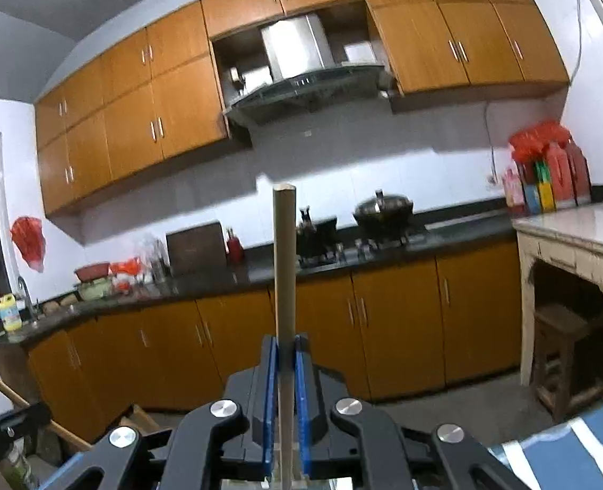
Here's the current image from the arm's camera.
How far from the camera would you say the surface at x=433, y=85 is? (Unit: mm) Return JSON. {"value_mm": 1418}
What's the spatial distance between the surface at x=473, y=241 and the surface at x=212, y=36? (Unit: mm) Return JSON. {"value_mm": 1739}
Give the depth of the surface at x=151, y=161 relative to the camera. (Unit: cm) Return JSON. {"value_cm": 172.7}
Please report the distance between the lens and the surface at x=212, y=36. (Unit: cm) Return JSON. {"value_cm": 156.4}
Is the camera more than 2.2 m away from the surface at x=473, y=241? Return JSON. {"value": false}
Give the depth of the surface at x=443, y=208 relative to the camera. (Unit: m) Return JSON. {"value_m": 1.830}
